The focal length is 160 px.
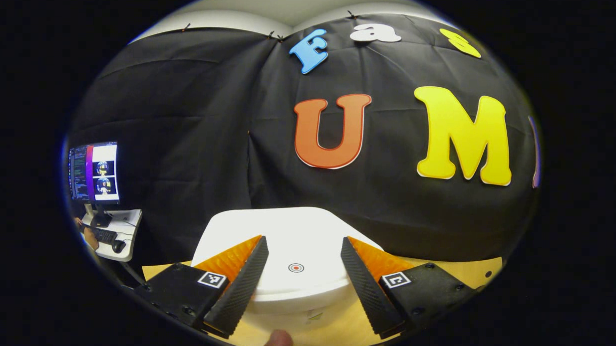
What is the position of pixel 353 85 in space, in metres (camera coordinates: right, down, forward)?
(0.153, -0.340, 0.455)

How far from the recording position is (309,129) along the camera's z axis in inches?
21.61

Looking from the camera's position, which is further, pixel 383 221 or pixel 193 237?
pixel 193 237

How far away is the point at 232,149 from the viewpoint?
70.4 cm

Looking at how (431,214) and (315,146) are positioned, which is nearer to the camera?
(431,214)

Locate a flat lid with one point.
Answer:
(300, 242)

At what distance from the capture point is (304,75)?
0.57 metres

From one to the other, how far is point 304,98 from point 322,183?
382 mm

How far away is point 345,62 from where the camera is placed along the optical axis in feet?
1.54

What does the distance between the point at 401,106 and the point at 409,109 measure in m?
0.03

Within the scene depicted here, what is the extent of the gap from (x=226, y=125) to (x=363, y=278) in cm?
80.9

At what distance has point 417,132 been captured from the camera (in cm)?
35.0

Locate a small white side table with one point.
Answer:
[121, 231]

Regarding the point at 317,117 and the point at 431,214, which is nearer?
the point at 431,214

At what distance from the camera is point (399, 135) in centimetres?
38.2

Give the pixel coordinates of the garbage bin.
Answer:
(290, 262)

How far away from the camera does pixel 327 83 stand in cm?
51.3

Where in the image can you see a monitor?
[94, 172]

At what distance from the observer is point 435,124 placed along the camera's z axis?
312 millimetres

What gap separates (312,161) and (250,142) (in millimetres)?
368

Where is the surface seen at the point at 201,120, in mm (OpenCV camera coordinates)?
(-511, -289, 607)
